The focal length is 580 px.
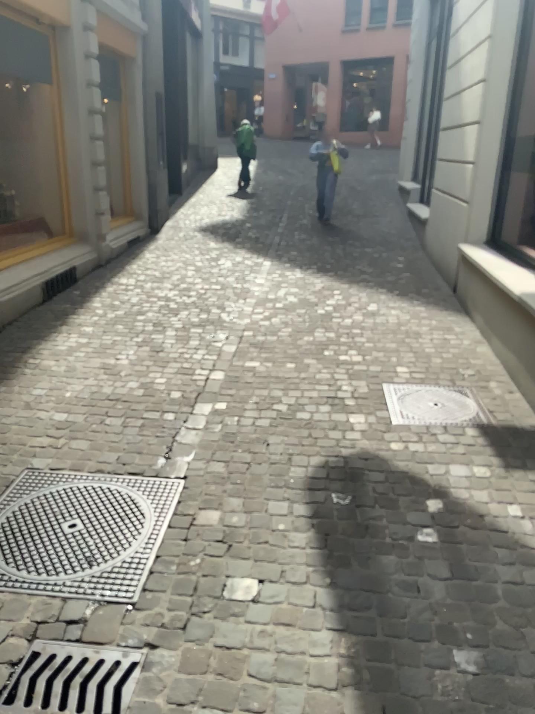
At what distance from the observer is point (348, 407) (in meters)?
3.66

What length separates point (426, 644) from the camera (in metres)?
1.94

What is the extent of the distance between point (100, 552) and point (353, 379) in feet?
7.23

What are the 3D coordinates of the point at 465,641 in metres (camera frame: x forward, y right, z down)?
(1.95, 0.66, 0.98)

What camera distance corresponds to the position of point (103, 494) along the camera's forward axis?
2.77 meters

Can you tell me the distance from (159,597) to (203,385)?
6.41ft

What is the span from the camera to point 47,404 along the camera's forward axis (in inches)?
142

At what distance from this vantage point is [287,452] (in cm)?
315

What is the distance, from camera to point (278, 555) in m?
2.36

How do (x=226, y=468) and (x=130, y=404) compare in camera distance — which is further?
(x=130, y=404)

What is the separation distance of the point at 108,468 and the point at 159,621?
1088 millimetres

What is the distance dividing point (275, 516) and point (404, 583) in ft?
2.11

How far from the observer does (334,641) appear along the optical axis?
1949 mm

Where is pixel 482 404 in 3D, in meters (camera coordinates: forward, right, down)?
(3.66, 1.35, 0.35)

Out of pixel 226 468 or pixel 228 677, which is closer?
pixel 228 677

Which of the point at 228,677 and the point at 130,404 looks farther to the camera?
the point at 130,404

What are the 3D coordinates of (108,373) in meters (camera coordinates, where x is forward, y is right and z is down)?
(4.10, -1.11, 0.17)

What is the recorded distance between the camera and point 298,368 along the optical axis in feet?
14.0

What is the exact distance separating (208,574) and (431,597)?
836 millimetres

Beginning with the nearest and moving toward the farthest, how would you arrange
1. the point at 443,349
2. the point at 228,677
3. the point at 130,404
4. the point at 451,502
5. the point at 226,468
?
the point at 228,677 → the point at 451,502 → the point at 226,468 → the point at 130,404 → the point at 443,349

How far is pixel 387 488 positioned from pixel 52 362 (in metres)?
2.63

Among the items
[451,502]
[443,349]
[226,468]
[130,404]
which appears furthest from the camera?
[443,349]

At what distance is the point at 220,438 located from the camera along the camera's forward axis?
3.29 meters
